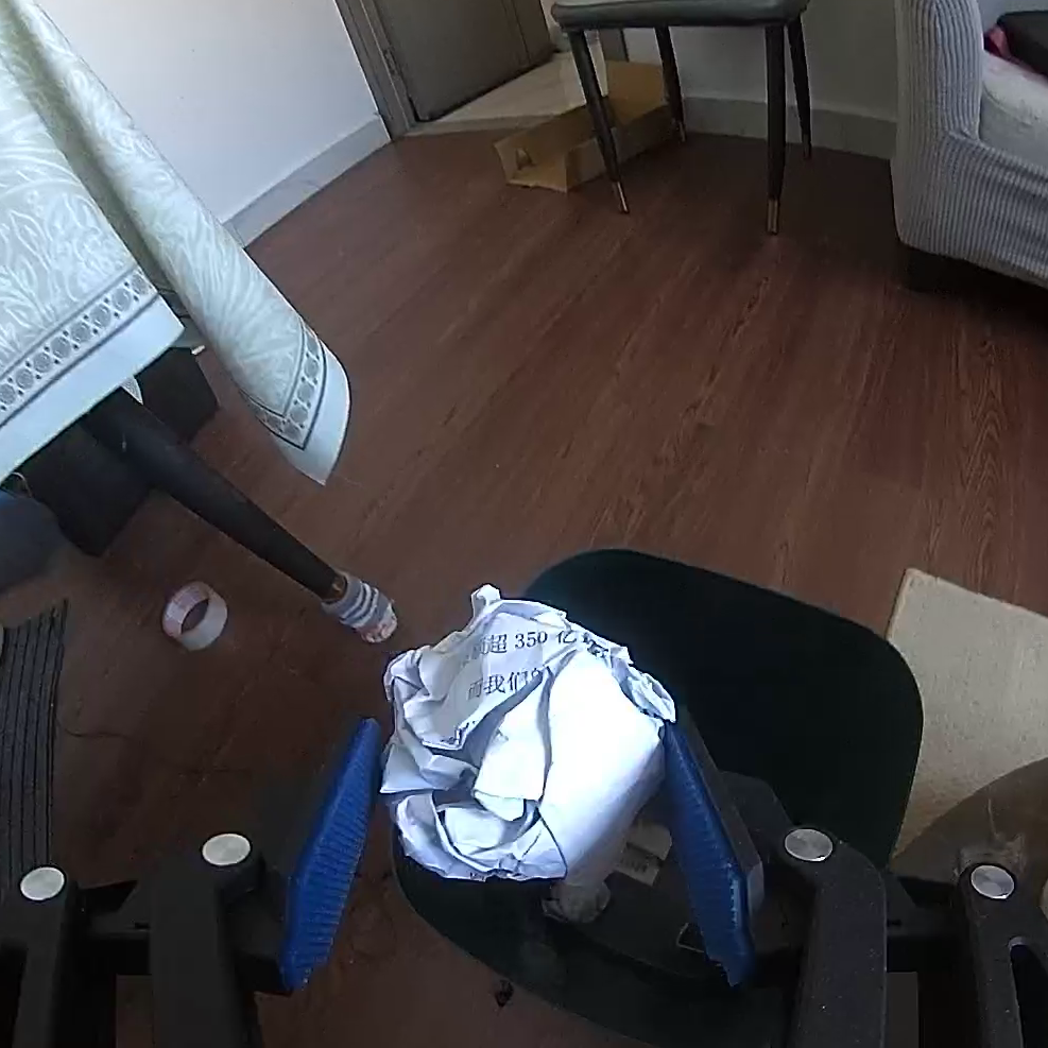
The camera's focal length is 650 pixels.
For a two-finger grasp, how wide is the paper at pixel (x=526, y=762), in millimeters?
45 millimeters

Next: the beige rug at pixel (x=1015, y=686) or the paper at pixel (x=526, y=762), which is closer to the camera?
the paper

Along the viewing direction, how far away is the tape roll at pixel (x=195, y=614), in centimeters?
74.8 centimeters

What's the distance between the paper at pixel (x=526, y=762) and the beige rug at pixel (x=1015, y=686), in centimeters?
61.4 centimeters

